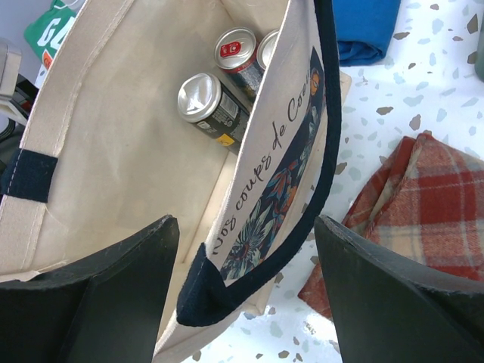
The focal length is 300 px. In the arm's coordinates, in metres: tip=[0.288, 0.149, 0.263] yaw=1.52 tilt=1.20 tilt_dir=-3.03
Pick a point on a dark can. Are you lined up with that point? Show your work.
Dark can: at (209, 106)
Spot straight below the gripper: (292, 240)
Offset right in the picture ≈ -0.080 m
Offset up in the picture ≈ 0.138 m
Picture right, in the arm's axes = (cos(yaw), sin(yaw)) = (cos(1.52), sin(1.52)) = (0.051, 0.999)
Picture up, in the arm's axes = (-sin(yaw), cos(yaw)) = (-0.999, 0.051)
Move = offset right × picture right + offset up × picture up = -0.080 × (0.051, 0.999) + 0.138 × (-0.999, 0.051) = (-0.142, -0.073) m
New position = tip + move = (0.288, 0.149) + (-0.142, -0.073) = (0.146, 0.076) m
Length of the move = √((-0.142)² + (-0.073)²) = 0.160 m
Lined up (within 0.02 m)? 0.160 ≥ 0.02, so no
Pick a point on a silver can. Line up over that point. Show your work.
Silver can: at (266, 45)
Spot straight below the gripper: (292, 240)
Offset right in the picture ≈ -0.021 m
Offset up in the picture ≈ 0.203 m
Picture right, in the arm's axes = (cos(yaw), sin(yaw)) = (cos(1.52), sin(1.52)) = (0.051, 0.999)
Picture up, in the arm's axes = (-sin(yaw), cos(yaw)) = (-0.999, 0.051)
Move = offset right × picture right + offset up × picture up = -0.021 × (0.051, 0.999) + 0.203 × (-0.999, 0.051) = (-0.204, -0.011) m
New position = tip + move = (0.288, 0.149) + (-0.204, -0.011) = (0.084, 0.138) m
Length of the move = √((-0.204)² + (-0.011)²) = 0.204 m
Lined up before the move (within 0.02 m)? 0.204 ≥ 0.02, so no
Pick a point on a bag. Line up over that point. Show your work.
Bag: at (110, 151)
Spot straight below the gripper: (292, 240)
Offset right in the picture ≈ -0.169 m
Offset up in the picture ≈ 0.090 m
Picture right, in the arm's axes = (cos(yaw), sin(yaw)) = (cos(1.52), sin(1.52)) = (0.051, 0.999)
Picture up, in the arm's axes = (-sin(yaw), cos(yaw)) = (-0.999, 0.051)
Move = offset right × picture right + offset up × picture up = -0.169 × (0.051, 0.999) + 0.090 × (-0.999, 0.051) = (-0.099, -0.164) m
New position = tip + move = (0.288, 0.149) + (-0.099, -0.164) = (0.189, -0.015) m
Length of the move = √((-0.099)² + (-0.164)²) = 0.192 m
Lined up before the move (within 0.02 m)? 0.192 ≥ 0.02, so no
